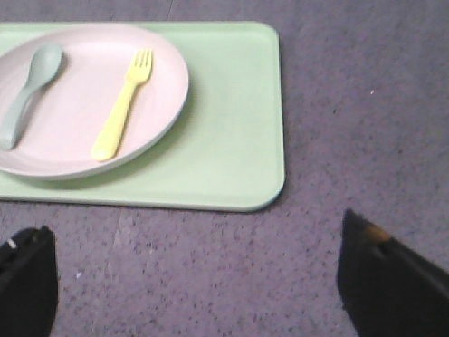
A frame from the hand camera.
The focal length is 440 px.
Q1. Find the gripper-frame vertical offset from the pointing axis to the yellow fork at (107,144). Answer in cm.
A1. 8.3cm down

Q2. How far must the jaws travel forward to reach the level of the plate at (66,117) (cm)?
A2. about 33.0cm

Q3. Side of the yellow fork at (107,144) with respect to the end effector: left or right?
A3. left

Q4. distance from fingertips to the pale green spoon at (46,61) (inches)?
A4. about 16.8in

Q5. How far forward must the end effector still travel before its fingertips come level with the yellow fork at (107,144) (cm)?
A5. about 28.7cm

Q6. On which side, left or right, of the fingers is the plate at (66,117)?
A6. left

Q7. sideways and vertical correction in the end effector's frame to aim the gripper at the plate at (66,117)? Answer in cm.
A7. 12.6cm left; 7.1cm down

